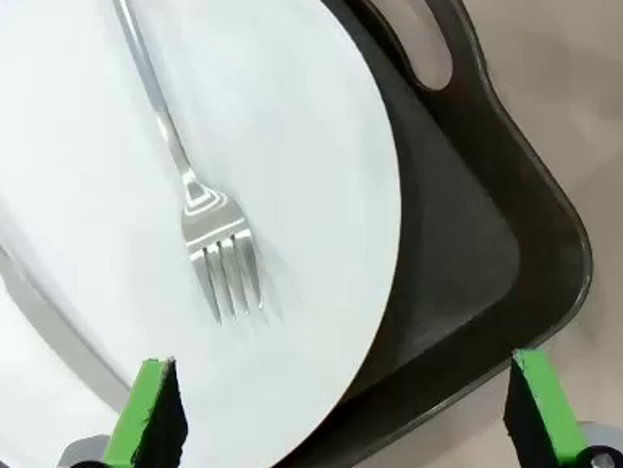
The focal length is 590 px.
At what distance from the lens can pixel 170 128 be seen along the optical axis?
0.236 metres

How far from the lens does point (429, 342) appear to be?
0.234 metres

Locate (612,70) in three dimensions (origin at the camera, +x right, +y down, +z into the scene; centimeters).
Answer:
(13.2, -7.1, 22.8)

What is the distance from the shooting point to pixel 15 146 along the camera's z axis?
0.833ft

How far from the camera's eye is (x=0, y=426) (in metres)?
0.240

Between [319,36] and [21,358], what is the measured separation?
19.5 centimetres

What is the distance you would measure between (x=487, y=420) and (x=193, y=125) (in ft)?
0.569

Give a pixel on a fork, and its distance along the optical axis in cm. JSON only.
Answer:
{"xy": [167, 133], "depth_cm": 23.6}

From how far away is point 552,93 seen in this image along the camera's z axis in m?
0.232

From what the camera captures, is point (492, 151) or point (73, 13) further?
point (73, 13)

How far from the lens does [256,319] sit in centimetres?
23.1

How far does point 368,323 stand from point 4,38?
219mm

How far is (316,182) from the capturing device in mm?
226

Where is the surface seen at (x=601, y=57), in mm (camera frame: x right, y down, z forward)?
(128, -77, 229)

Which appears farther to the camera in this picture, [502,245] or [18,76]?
[18,76]

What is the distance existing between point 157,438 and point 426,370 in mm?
135

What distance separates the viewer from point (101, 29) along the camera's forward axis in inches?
9.75
